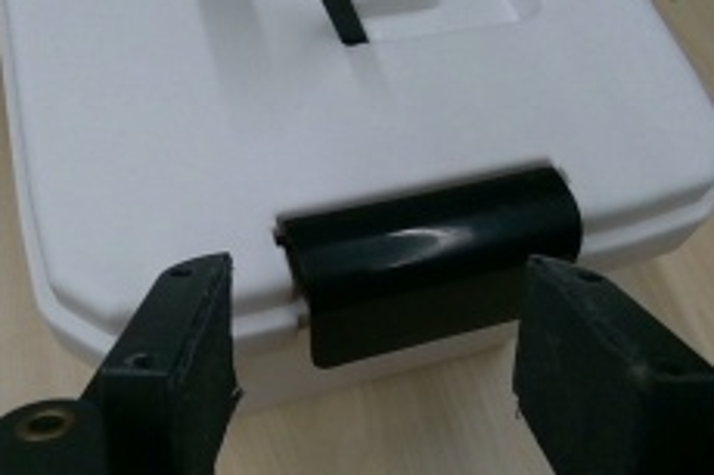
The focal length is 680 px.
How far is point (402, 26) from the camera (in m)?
0.186
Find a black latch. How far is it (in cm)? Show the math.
Position in the image: (408, 262)
Endpoints: (304, 294), (577, 224)
Apparent size = sqrt((577 - 304)^2 + (294 - 224)^2) = 282 px
Actual size: about 6.7 cm
Depth = focal length * actual size / apparent size = 680 * 6.7 / 282 = 16.2 cm
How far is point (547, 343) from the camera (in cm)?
9.1
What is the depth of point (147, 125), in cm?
16.0
